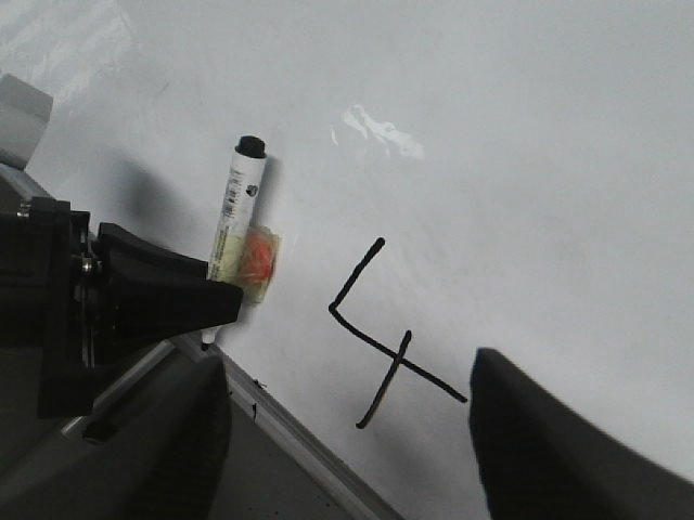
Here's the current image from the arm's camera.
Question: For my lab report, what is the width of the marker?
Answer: I'd say 1.6 cm.

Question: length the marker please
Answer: close to 7.9 cm

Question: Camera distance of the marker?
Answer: The marker sits about 27.0 cm away.

